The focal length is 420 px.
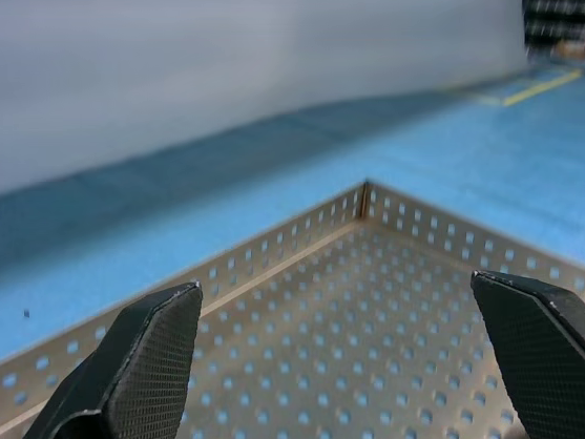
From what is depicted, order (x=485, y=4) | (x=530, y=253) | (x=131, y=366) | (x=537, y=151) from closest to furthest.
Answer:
1. (x=131, y=366)
2. (x=530, y=253)
3. (x=537, y=151)
4. (x=485, y=4)

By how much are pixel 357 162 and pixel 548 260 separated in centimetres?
27.6

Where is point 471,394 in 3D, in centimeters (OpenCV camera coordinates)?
(10.3, 10.1, 23.1)

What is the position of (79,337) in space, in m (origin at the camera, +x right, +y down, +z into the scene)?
(-0.118, 0.065, 0.226)

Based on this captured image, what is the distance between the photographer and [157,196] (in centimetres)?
42.4

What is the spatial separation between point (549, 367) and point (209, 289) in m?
0.233

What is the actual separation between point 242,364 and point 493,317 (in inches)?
7.02

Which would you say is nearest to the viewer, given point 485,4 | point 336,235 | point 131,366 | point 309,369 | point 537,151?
point 131,366

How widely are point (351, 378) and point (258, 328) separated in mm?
68

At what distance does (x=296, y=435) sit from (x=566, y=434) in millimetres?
165

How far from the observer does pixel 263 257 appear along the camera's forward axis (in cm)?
30.7

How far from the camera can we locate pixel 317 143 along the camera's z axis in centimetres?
56.7

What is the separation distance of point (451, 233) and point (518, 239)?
0.051m

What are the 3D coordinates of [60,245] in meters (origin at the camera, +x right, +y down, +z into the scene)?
(-0.195, 0.022, 0.348)

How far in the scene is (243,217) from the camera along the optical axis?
0.401 meters

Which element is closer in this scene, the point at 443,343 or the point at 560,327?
the point at 560,327

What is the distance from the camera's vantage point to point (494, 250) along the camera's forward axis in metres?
0.312

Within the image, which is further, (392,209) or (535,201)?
(535,201)

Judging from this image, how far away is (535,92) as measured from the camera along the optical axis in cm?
86.8

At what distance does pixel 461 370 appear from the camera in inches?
9.64

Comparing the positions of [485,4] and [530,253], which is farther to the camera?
[485,4]

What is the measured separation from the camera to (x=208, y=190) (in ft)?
1.456

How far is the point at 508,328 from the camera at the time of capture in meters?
0.088
